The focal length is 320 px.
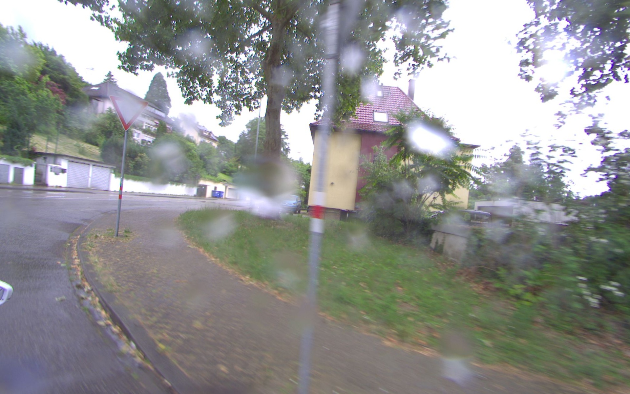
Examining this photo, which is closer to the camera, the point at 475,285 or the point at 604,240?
the point at 604,240

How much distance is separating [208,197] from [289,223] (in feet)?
149

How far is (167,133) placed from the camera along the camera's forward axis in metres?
57.2

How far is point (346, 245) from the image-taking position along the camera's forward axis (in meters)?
9.01

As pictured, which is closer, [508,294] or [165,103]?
[508,294]

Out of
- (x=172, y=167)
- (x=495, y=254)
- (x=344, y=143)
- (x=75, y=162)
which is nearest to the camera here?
(x=495, y=254)

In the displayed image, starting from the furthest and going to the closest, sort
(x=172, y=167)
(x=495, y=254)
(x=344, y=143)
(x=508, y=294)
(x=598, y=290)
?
(x=172, y=167), (x=344, y=143), (x=495, y=254), (x=508, y=294), (x=598, y=290)

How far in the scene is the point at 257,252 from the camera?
7016 mm

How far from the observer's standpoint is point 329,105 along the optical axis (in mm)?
2444

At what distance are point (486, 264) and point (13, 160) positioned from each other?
28.6 m

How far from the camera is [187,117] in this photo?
26.6 ft

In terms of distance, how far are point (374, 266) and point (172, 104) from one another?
20.0ft

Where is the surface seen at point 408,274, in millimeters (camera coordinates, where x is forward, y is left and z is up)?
(6277, -1774, -1281)

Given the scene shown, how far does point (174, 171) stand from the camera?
43168mm

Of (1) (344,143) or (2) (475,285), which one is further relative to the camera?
(1) (344,143)

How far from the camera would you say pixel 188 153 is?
50.6m

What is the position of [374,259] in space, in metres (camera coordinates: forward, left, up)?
(7.57, -1.36, -1.21)

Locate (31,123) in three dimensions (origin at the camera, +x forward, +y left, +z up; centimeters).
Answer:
(2538, 2234, 622)

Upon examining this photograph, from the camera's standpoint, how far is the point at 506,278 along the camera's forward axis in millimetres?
5858

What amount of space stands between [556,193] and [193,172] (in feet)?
159

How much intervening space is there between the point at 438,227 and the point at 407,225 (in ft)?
6.12

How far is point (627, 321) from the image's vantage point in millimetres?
4700

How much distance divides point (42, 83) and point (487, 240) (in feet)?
149
